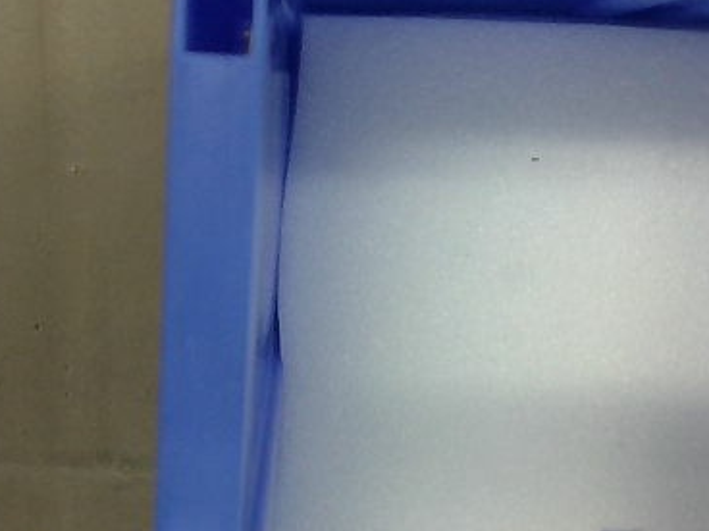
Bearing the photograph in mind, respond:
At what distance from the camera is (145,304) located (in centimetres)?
25.2

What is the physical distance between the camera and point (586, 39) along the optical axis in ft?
0.71

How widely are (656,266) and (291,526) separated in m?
0.11

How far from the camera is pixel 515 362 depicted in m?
0.23

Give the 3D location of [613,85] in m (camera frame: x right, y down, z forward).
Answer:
(0.062, -0.043, 0.220)

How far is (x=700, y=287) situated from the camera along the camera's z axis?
0.23 m

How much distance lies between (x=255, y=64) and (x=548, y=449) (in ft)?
0.53

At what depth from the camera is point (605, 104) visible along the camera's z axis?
221 millimetres

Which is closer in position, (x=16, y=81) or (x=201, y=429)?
(x=201, y=429)

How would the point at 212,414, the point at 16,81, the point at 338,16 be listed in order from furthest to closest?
the point at 16,81 → the point at 338,16 → the point at 212,414

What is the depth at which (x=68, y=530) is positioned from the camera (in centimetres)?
26.4

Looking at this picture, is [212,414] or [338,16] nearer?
[212,414]

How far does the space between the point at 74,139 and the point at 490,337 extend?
0.410 ft

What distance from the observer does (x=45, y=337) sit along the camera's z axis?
0.25 meters

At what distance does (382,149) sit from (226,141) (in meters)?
0.12

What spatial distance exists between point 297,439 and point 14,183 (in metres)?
0.11

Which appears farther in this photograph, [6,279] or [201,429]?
[6,279]

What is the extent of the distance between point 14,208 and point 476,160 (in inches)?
5.07

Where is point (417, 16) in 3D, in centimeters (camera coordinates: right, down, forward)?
(1.5, -6.0, 21.5)

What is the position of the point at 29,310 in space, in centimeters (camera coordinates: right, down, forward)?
(-9.4, 1.3, 25.0)

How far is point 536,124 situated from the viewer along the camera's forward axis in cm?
22.0

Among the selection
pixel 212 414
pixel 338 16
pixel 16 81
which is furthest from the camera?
pixel 16 81

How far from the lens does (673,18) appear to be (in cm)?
22.2
